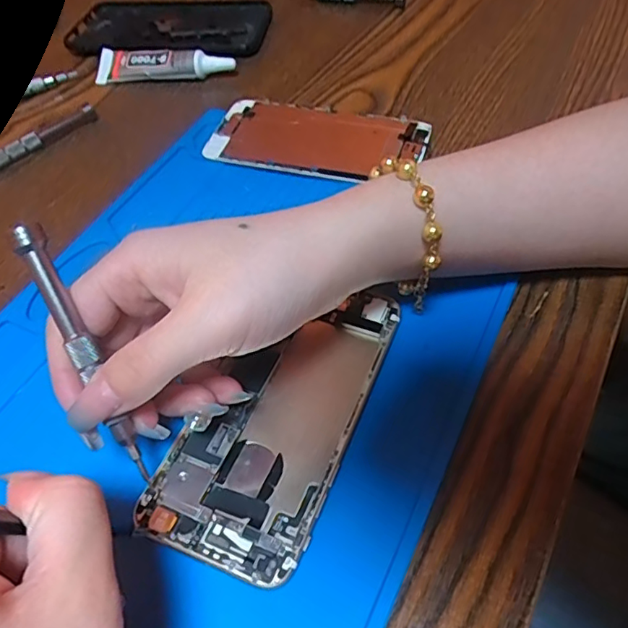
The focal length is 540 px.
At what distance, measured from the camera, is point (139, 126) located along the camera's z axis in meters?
0.381

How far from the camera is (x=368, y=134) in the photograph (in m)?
0.338

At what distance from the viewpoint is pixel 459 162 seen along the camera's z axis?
0.717 feet

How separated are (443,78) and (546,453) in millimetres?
279

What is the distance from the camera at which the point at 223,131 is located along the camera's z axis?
1.160 ft

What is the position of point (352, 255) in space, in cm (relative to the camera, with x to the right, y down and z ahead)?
(1.4, -2.1, 19.7)

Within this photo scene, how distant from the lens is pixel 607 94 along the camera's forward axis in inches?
14.01

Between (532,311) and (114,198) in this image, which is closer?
(532,311)

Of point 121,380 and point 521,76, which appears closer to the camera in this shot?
point 121,380

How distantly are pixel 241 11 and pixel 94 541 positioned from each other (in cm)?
43.5

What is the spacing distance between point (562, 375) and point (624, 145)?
100 mm

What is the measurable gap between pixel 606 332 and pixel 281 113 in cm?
24.0

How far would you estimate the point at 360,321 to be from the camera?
0.829 ft

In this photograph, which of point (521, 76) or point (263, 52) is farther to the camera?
point (263, 52)

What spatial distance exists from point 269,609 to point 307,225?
5.32 inches

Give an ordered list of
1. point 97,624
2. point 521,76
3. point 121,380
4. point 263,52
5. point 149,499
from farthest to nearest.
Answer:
point 263,52 → point 521,76 → point 149,499 → point 121,380 → point 97,624

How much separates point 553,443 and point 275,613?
0.125 m

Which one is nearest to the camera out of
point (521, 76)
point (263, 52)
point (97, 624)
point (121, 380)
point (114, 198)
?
point (97, 624)

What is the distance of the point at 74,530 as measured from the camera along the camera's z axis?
0.142m

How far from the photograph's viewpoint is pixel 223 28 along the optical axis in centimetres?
43.9

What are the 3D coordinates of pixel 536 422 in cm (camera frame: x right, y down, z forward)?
(9.2, 4.5, 22.1)

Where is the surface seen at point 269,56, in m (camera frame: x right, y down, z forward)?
(-0.034, -0.195, 0.415)

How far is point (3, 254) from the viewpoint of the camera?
0.308 metres
